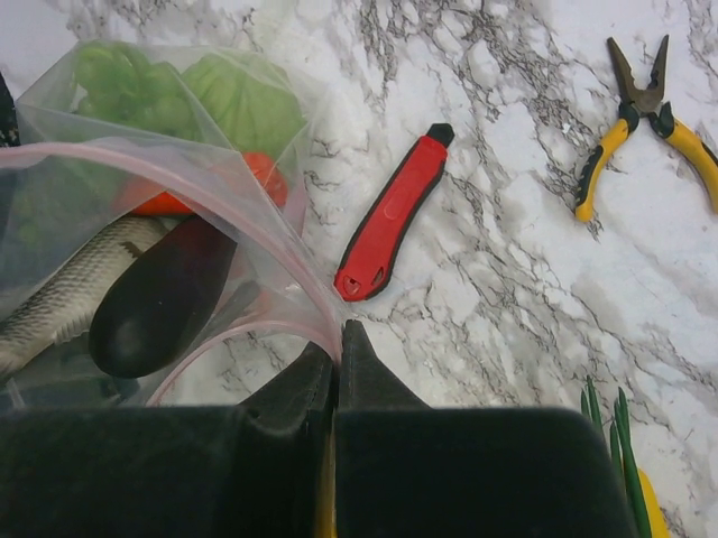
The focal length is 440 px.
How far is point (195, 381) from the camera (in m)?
0.349
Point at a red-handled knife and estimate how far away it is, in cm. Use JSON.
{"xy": [393, 213], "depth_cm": 32.9}
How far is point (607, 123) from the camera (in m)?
0.344
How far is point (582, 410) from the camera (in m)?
0.327
